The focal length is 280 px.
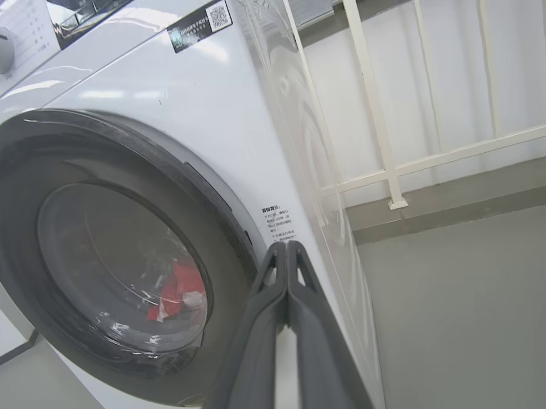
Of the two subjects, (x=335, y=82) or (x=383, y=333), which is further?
(x=335, y=82)

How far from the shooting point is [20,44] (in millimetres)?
321

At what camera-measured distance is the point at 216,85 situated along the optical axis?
290 mm

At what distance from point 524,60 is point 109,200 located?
138.3 centimetres

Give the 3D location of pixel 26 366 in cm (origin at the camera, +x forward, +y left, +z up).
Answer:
(122.4, 117.3, -76.4)

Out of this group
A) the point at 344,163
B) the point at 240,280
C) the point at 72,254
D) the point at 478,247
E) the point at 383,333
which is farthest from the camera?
the point at 344,163

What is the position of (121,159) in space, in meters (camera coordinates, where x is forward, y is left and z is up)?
(0.303, 0.162, 0.048)

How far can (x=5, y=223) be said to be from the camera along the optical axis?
39.5 centimetres

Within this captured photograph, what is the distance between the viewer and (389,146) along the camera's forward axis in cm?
118.5

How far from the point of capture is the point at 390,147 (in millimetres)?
1187

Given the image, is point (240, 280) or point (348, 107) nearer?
point (240, 280)

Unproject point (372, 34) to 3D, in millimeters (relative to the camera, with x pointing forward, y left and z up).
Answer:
(1096, -382, 651)

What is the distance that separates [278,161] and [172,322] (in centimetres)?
39.6

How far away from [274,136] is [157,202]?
153 mm

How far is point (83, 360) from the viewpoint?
477 millimetres

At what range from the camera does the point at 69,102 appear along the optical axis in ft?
1.096

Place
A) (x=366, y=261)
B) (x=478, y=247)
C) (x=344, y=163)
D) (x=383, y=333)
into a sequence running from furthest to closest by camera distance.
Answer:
(x=344, y=163) → (x=366, y=261) → (x=478, y=247) → (x=383, y=333)

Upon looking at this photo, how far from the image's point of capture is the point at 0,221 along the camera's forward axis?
39.0 centimetres

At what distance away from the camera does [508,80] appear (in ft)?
3.348

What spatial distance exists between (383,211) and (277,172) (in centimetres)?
107.2

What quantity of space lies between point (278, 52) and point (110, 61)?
20.1cm

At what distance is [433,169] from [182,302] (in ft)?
3.974
